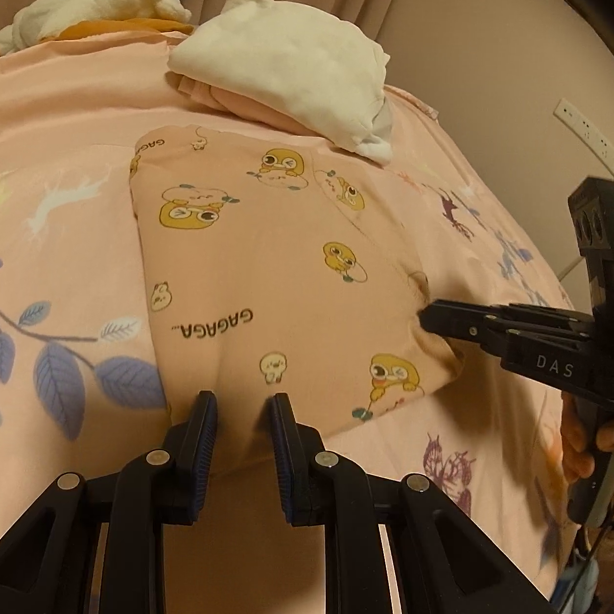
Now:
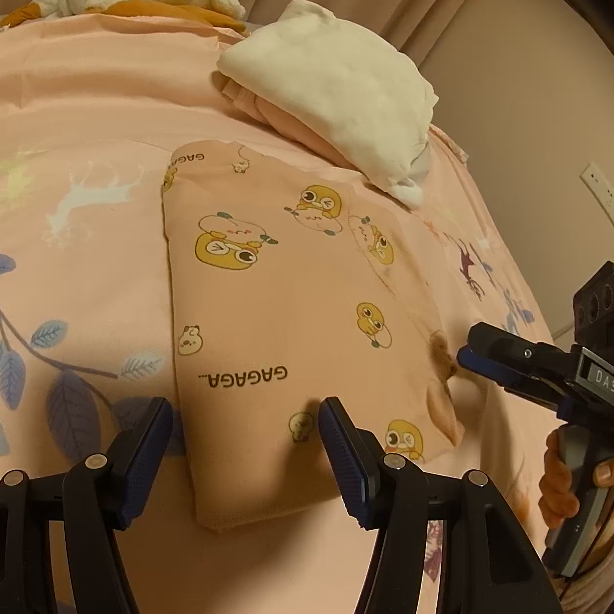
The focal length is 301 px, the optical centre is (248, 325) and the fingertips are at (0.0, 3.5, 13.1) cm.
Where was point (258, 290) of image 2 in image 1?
[221, 241]
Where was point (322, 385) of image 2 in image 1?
[292, 324]
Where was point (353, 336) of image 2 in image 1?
[321, 273]
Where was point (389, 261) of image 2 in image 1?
[360, 207]
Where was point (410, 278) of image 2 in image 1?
[384, 221]
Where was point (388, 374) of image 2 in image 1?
[366, 308]
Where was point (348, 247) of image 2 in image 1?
[315, 198]
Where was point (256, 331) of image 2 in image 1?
[222, 278]
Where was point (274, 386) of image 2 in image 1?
[241, 329]
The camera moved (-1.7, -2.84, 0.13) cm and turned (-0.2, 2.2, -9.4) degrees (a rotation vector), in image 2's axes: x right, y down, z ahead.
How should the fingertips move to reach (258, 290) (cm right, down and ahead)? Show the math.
In image 1: (221, 241)
Lens distortion: small
Corrected for the turn = (221, 241) rotated by (0.2, -2.2, 9.4) degrees = (224, 235)
Disparity in y = 235 - 290 = -55 px
Pixels from centre = 235 - 325 = -90 px
Depth = (focal length × move down - pixels from centre × move ahead) / disparity = (301 × (-2.84) - (-90) × 0.13) / (-55) = (-854.84 - (-11.7)) / (-55) = -843.14 / (-55) = 15.3 cm
Right of the camera = (x - centre x) × depth / focal length = (258 - 248) × 15.3 / 301 = 0.5 cm
Down from the camera = (y - centre y) × depth / focal length = (290 - 325) × 15.3 / 301 = -1.8 cm
From the fingertips = (right, down, depth) - fingertips = (0.5, -1.8, 15.3) - (0.0, 3.5, 13.1) = (0.5, -5.3, 2.2) cm
Between the fingers? no
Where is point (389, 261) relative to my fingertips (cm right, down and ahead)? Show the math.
In image 1: (360, 207)
Lens distortion: too large to triangulate
Depth ≈ 20.7 cm
Right of the camera ≈ 10.7 cm
Down from the camera ≈ -4.9 cm
From the fingertips = (right, down, depth) - fingertips = (10.7, -4.9, 20.7) - (0.0, 3.5, 13.1) = (10.7, -8.4, 7.6) cm
Between the fingers? no
